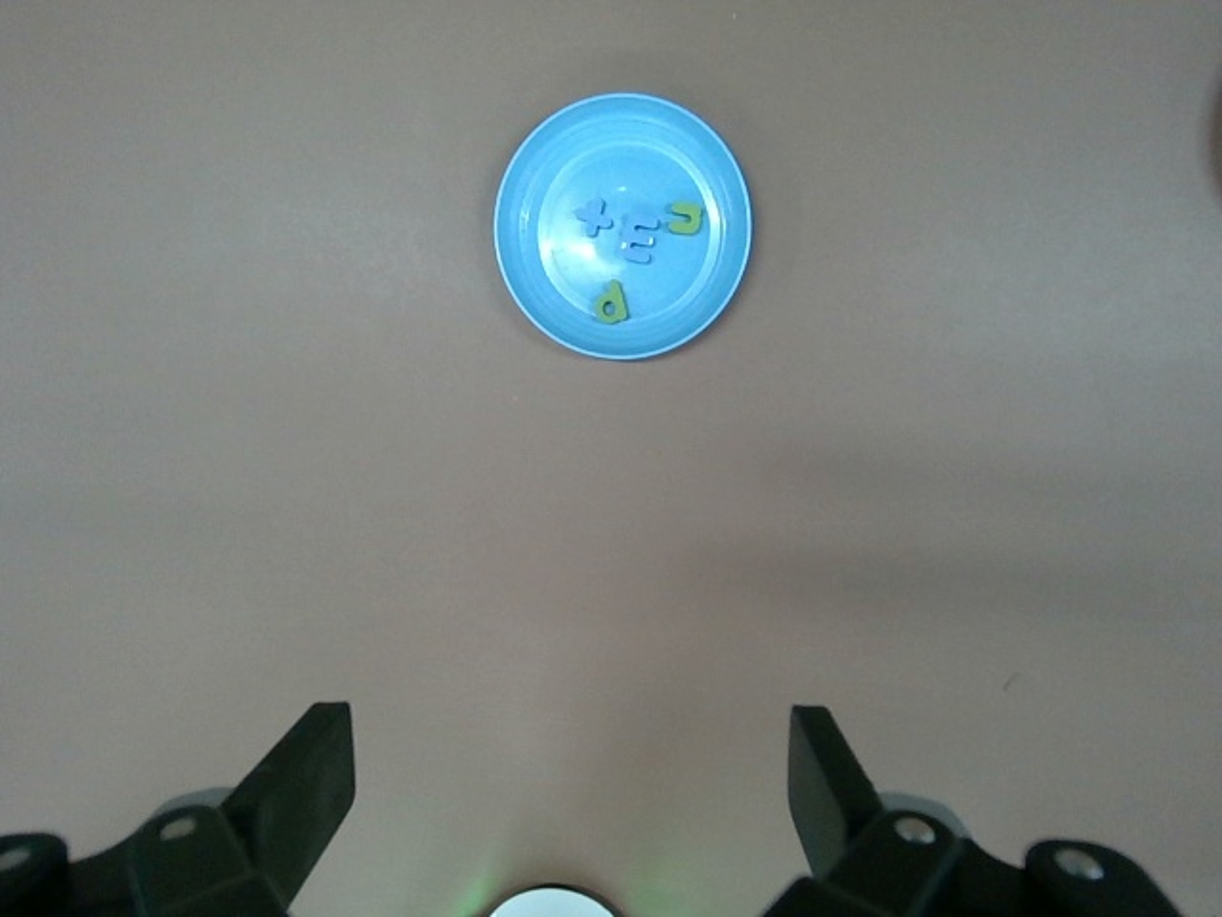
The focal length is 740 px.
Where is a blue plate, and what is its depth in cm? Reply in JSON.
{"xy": [621, 224], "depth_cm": 58.9}
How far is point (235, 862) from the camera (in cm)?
9.5
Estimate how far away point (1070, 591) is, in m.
0.635
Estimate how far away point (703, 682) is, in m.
0.659
